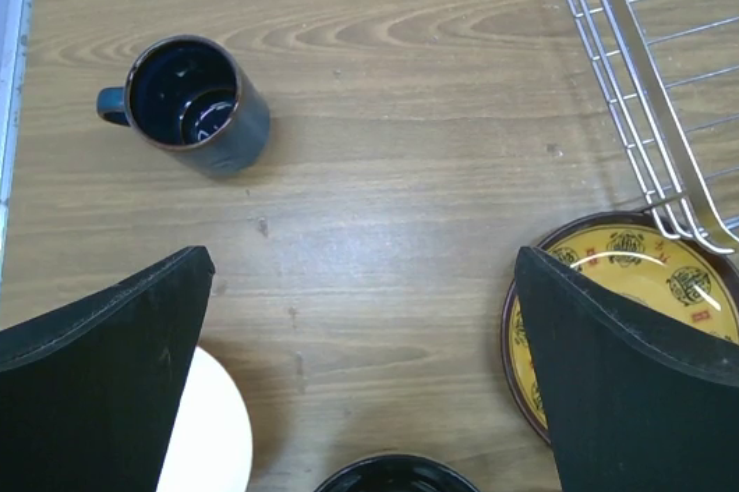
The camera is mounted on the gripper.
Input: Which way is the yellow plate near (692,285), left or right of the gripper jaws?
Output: To line up with the yellow plate near (692,285), the gripper must shift right.
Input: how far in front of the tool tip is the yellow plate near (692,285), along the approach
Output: The forward offset of the yellow plate near (692,285) from the gripper's fingertips along the tool axis is 8.5 centimetres.
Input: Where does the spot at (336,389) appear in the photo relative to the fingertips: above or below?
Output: The spot at (336,389) appears below the fingertips in the photo.
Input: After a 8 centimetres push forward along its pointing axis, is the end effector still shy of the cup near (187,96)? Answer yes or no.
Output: Yes
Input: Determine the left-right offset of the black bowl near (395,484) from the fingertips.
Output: With respect to the gripper tips, the lateral displacement of the black bowl near (395,484) is 1.2 centimetres to the right.
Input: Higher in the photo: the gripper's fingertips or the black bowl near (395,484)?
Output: The gripper's fingertips are higher in the photo.
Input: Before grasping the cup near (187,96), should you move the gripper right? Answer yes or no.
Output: No
